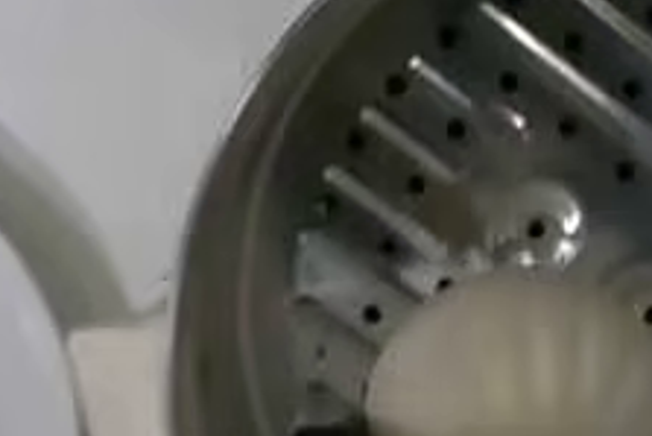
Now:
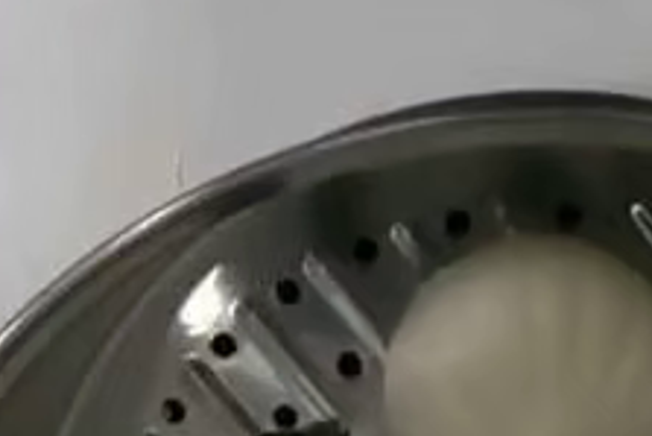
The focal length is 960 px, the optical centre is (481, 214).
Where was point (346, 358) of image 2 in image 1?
[448, 123]
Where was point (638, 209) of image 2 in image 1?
out of view
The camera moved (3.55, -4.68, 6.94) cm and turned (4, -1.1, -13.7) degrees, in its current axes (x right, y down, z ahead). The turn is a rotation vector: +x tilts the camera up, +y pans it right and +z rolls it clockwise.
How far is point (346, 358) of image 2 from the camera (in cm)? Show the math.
In image 1: (448, 123)
Lens distortion: small
Corrected for the turn = (448, 123) rotated by (-4, 1.1, 13.7) degrees = (481, 187)
Shift in y = 187 - 358 = -171 px
Pixels from centre = 187 - 214 = -27 px
Depth = (focal length * move down - pixels from centre * move ahead) / shift = (960 * (-4.68) - (-27) * 6.94) / (-171) = (-4492.8 - (-187.38)) / (-171) = -4305.42 / (-171) = 25.2 cm
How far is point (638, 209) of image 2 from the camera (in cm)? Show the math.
In image 1: out of view, so can't triangulate
Estimated depth: about 23.9 cm
